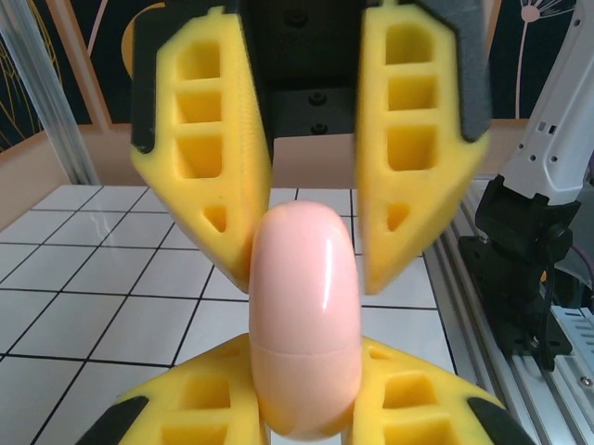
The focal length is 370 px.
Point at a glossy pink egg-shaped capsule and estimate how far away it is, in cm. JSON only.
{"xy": [306, 340], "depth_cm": 6.0}
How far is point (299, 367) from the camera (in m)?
0.061
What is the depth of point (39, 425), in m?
0.349
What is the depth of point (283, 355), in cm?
6.1
